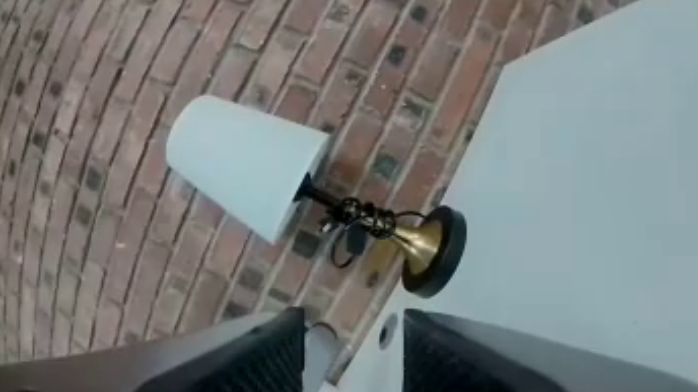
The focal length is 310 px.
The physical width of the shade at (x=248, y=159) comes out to 12.2 centimeters.
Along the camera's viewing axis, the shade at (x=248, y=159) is 33.5 centimeters out.
